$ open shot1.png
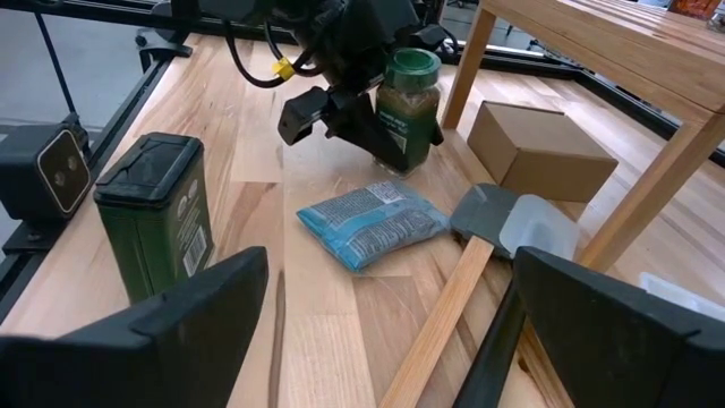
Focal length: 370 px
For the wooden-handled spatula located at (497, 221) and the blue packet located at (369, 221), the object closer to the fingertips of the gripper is the blue packet.
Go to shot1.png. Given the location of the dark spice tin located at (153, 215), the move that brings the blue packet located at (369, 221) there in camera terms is 4 inches to the left, 0 inches up and 4 inches back.
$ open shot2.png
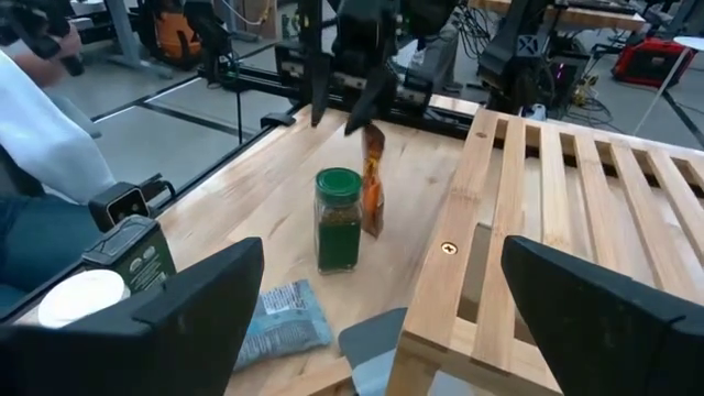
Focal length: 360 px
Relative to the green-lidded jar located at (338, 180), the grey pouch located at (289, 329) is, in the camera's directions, 2 inches to the left, 5 inches down and 1 inch back.
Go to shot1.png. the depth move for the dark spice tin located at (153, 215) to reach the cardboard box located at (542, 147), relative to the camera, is farther
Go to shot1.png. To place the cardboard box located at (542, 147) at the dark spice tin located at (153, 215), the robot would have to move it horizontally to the left in the image.
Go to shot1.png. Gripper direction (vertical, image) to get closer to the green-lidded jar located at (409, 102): up.
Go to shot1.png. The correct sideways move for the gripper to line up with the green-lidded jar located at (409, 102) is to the right.
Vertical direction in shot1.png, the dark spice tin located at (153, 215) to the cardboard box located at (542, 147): up.
